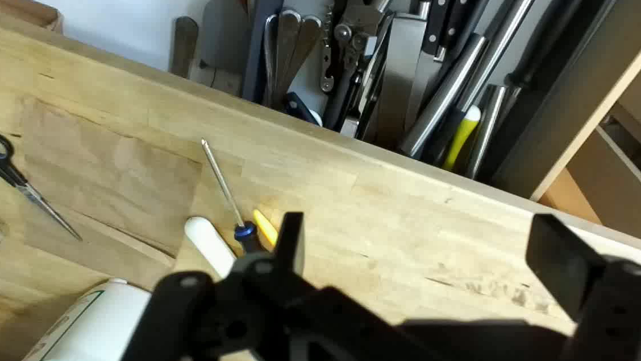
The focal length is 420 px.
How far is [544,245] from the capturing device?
0.14m

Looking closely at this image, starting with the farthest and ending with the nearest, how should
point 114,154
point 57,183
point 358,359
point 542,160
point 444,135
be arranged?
point 444,135 → point 542,160 → point 57,183 → point 114,154 → point 358,359

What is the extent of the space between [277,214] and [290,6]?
0.788 feet

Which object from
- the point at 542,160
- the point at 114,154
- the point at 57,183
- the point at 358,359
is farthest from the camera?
the point at 542,160

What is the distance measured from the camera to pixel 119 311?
47.5 centimetres

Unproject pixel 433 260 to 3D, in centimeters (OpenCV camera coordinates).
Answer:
(11.8, 8.4, 43.2)

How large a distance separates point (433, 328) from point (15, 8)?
62.1 centimetres

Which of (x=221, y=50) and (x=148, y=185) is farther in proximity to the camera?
(x=221, y=50)

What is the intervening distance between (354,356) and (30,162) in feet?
1.50

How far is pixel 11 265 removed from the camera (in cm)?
52.4

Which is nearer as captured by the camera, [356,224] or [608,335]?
[608,335]

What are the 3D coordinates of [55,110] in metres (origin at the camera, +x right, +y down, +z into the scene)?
(-0.238, -0.063, 0.386)

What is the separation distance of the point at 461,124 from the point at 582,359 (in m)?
0.47

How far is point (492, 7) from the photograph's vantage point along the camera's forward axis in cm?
45.2

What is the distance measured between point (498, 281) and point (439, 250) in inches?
3.03

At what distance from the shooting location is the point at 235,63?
52.4 cm

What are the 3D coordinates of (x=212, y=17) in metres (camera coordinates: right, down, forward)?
(-0.128, -0.192, 0.500)

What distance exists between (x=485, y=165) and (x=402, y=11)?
0.723ft

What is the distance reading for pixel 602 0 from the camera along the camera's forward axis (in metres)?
0.41

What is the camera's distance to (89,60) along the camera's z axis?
0.35 meters

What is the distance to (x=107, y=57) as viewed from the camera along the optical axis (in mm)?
362

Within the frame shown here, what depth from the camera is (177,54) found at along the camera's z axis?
1.753 feet
